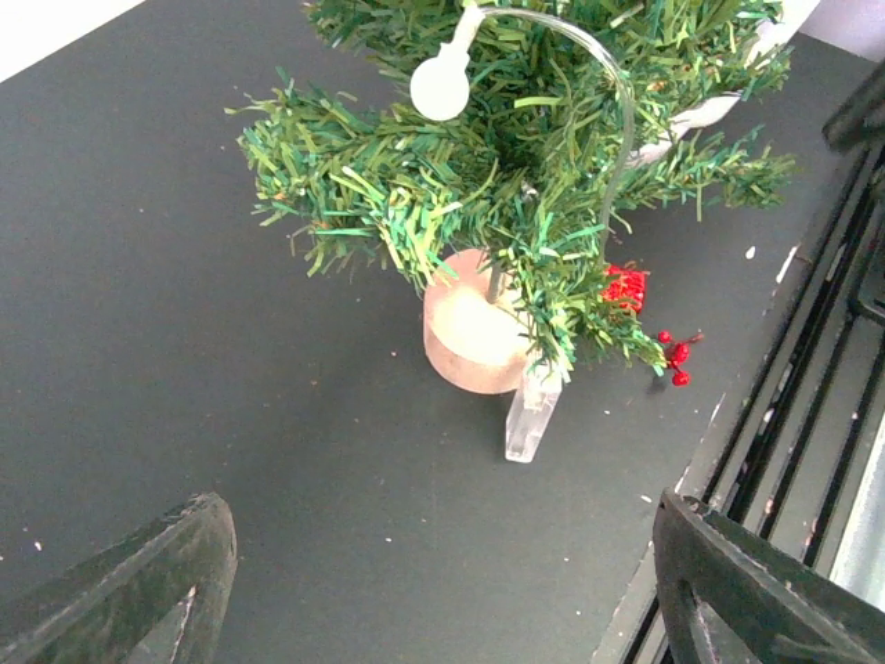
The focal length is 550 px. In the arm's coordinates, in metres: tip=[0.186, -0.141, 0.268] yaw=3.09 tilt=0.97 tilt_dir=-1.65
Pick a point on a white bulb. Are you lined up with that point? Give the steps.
White bulb: pixel (440, 86)
Where the gripper would land, going straight down: (431, 612)
Error right in the image ≈ -0.003 m
Error up in the image ≈ 0.109 m
Image right, in the arm's axes = (cos(yaw), sin(yaw)) = (cos(3.09), sin(3.09)) = (-0.999, 0.052)
Image up, in the arm's axes = (-sin(yaw), cos(yaw)) = (-0.052, -0.999)
Move = error right × image right + error up × image up = -0.003 × (-0.999, 0.052) + 0.109 × (-0.052, -0.999) = (-0.003, -0.109) m
Target = tip + move = (0.186, -0.141) + (-0.003, -0.109) = (0.183, -0.250) m
Length of the move = √((-0.003)² + (-0.109)²) = 0.109 m
Lined up (within 0.02 m)? 0.109 ≥ 0.02, so no
